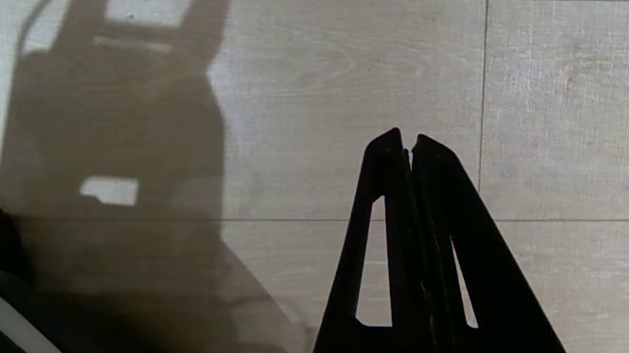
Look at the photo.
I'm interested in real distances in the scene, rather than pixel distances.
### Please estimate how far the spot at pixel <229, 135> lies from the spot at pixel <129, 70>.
104 mm

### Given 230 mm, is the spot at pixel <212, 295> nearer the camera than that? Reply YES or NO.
NO

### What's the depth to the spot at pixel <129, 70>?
522 mm

